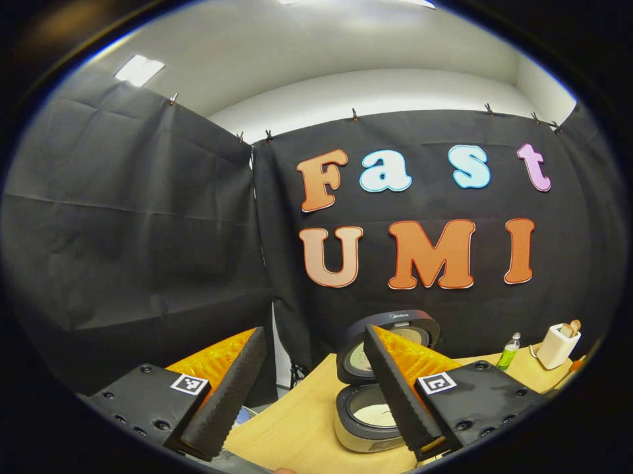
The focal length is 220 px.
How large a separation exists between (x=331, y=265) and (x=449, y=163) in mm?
797

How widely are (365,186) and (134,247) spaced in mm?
985

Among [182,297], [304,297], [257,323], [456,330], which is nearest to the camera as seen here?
[182,297]

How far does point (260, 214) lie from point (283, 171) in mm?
312

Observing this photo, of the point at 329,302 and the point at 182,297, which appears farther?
the point at 329,302

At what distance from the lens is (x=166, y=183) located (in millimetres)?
644

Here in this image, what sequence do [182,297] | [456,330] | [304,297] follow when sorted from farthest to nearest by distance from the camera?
[304,297], [456,330], [182,297]

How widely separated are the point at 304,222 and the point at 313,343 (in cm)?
84.3

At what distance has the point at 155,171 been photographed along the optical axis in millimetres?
594

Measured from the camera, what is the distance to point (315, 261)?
1057 millimetres

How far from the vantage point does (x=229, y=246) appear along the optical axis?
0.94 meters

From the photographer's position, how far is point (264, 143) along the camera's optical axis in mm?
1226

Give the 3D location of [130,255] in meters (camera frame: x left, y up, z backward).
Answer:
(0.590, -0.065, -0.473)

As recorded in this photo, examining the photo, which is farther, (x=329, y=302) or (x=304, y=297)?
(x=304, y=297)

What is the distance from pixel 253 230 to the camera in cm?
113.3

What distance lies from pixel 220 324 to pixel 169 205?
0.59 m

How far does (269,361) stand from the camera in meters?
1.07

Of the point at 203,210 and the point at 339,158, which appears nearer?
the point at 203,210

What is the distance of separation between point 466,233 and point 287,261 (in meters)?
0.91

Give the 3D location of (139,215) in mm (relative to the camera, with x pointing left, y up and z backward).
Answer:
(597, 86, -525)

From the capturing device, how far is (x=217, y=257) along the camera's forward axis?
0.85m

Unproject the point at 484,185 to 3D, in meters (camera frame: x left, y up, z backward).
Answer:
(-0.746, 0.260, -0.690)

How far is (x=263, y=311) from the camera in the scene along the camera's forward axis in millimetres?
1057
